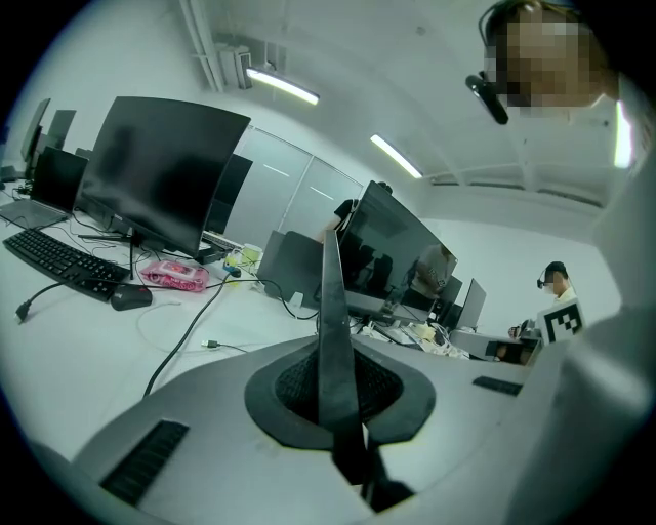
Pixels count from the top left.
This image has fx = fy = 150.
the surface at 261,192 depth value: 251 centimeters.
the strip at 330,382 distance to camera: 6 centimeters.
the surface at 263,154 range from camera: 234 centimeters.
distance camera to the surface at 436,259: 56 centimeters.
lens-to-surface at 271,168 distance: 245 centimeters.
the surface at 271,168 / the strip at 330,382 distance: 314 centimeters.
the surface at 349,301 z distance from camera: 47 centimeters.
